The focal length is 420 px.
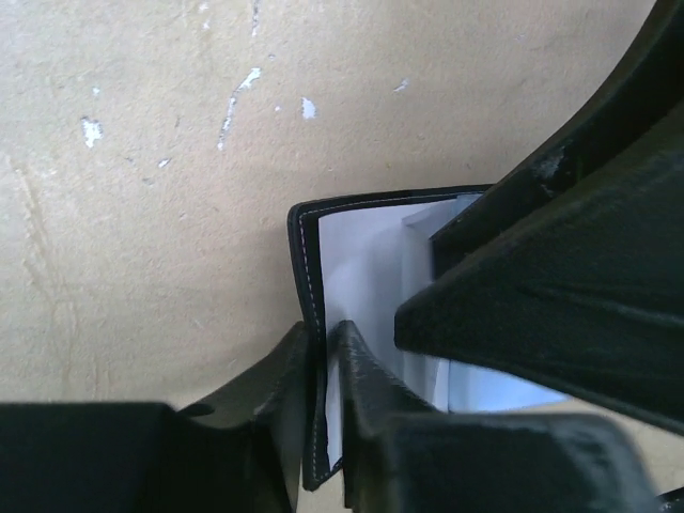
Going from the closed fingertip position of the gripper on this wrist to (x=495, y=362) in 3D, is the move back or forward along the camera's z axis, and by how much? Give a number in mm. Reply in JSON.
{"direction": "back", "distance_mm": 46}

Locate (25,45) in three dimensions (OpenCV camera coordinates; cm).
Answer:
(-9.6, -6.4, 12.3)

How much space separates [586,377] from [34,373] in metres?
0.169

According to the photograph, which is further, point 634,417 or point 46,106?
point 46,106

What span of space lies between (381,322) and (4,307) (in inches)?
5.07

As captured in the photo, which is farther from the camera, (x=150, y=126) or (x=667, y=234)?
(x=150, y=126)

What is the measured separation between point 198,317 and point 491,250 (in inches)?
4.26

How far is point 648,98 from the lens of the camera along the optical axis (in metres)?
0.107

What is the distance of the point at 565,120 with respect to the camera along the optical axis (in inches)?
7.06

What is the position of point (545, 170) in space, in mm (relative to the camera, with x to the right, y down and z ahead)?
(59, -26, 122)

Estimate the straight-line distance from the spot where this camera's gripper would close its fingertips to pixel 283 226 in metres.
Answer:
0.041

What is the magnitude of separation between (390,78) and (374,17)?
2.1 centimetres

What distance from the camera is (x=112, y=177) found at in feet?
0.446

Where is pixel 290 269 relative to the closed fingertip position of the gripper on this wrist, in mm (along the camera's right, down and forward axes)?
(-14, -21, 11)

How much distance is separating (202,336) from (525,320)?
0.114 meters

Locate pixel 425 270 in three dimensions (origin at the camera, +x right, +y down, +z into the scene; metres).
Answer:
(0.032, 0.004, 0.169)

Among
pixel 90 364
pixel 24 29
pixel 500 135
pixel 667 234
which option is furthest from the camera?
pixel 500 135

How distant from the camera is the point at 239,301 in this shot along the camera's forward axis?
6.17 inches

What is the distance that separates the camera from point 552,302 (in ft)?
0.298

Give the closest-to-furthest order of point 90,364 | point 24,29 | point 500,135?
point 24,29
point 90,364
point 500,135

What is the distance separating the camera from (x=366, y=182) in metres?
0.160

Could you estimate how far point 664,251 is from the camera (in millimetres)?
78

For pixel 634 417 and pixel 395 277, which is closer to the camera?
pixel 634 417

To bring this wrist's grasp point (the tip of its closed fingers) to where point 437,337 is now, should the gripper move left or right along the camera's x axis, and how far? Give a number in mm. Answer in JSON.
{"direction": "right", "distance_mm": 31}

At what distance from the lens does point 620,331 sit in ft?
0.284

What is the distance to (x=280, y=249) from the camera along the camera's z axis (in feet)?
0.514

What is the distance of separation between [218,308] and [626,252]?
0.421 feet
